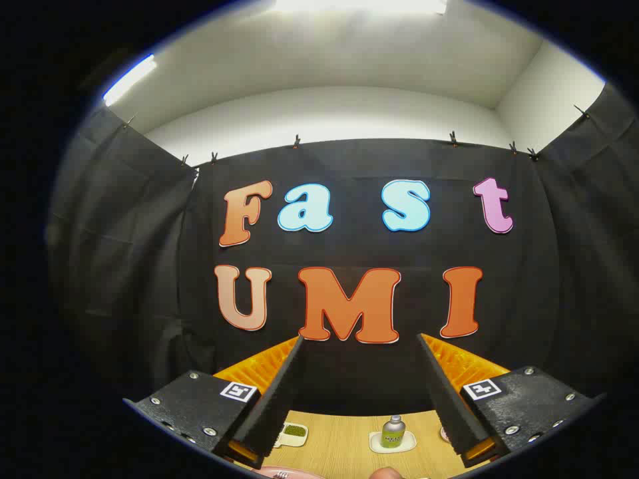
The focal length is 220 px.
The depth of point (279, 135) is 48.0 inches.
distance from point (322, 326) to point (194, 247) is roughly 27.8 inches
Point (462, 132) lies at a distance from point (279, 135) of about 47.4 inches.
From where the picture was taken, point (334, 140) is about 35.1 inches away.
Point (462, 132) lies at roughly 41.7 inches from the camera.
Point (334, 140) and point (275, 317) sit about 34.3 inches from each other.
